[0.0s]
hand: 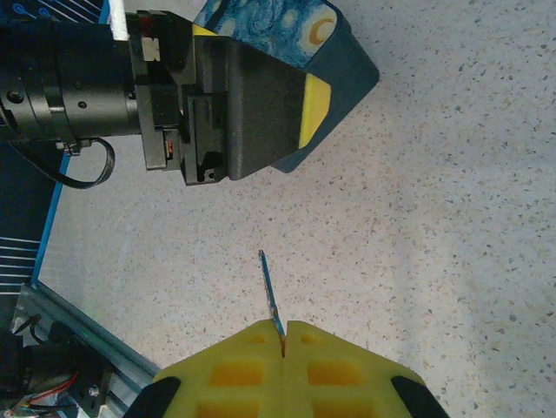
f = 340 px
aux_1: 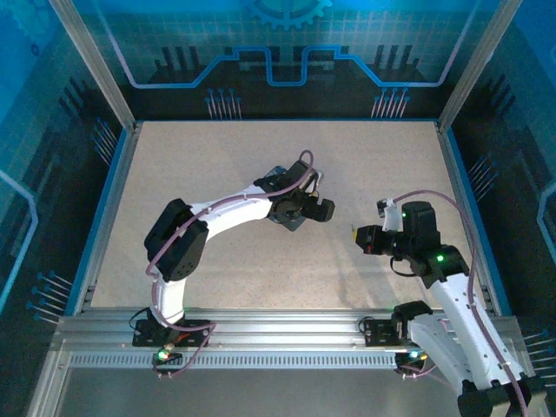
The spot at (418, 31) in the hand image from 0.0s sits 27.3 cm from the camera.
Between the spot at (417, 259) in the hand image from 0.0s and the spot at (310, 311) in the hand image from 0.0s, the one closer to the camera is the spot at (417, 259) in the hand image from 0.0s.
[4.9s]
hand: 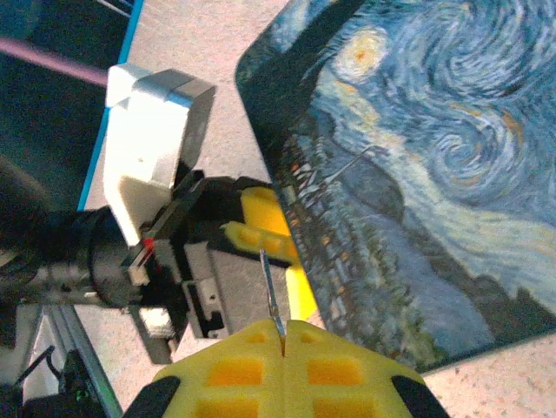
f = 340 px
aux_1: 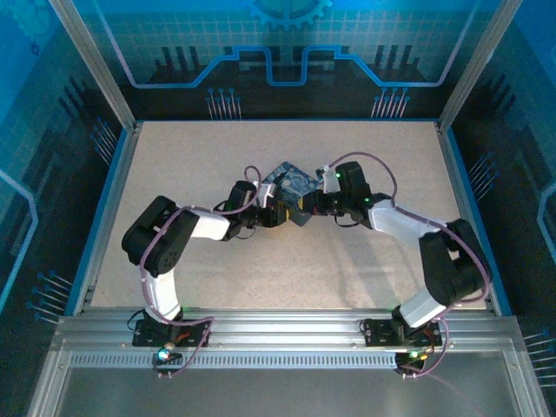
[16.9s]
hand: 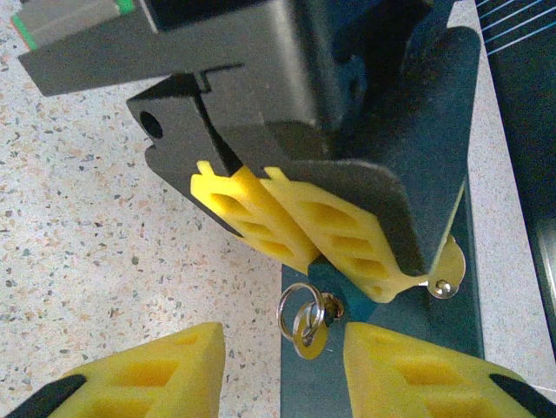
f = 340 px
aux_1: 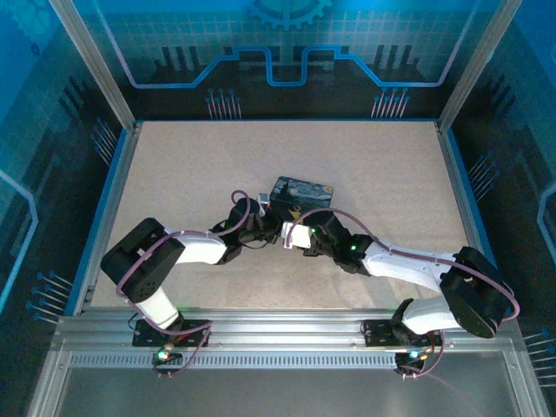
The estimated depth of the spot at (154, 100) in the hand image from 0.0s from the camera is 15.0 cm.
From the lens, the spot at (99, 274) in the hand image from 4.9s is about 17.4 cm away.
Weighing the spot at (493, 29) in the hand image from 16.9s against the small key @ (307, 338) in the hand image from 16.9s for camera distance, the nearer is the small key @ (307, 338) in the hand image from 16.9s.
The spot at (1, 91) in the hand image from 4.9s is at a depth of 54.1 cm.
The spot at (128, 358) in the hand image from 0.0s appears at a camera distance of 42.9 cm.
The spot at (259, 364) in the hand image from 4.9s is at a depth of 7.0 cm.
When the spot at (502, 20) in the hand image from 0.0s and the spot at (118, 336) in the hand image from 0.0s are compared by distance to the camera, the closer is the spot at (502, 20) in the hand image from 0.0s.
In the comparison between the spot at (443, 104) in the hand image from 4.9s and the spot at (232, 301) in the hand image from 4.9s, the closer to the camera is the spot at (443, 104) in the hand image from 4.9s.
